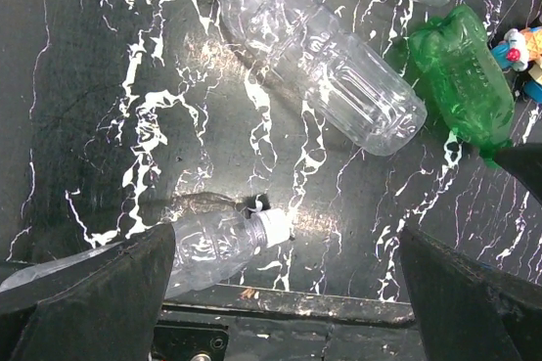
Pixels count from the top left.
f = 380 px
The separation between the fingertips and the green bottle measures 260 millimetres.
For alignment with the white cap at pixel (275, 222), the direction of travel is left.
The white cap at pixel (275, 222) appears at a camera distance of 320 millimetres.
